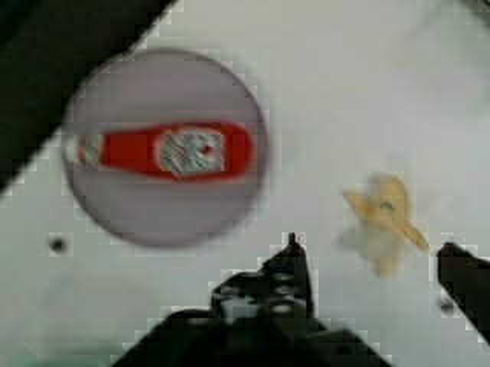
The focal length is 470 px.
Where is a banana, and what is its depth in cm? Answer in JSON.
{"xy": [385, 219], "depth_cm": 58.9}
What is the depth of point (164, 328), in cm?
10.1
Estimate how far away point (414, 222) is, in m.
0.590
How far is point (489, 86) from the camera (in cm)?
59.3
